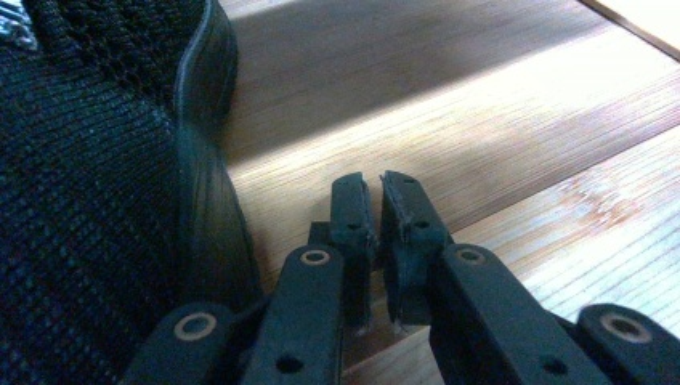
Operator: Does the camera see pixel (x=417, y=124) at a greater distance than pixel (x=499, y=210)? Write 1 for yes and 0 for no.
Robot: 1
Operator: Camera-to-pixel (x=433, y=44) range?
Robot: 16.4 cm
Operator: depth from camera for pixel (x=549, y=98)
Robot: 14.1 cm
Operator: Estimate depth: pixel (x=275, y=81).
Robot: 15.5 cm
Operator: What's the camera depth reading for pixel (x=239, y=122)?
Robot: 14.3 cm
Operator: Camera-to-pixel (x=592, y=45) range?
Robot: 15.7 cm
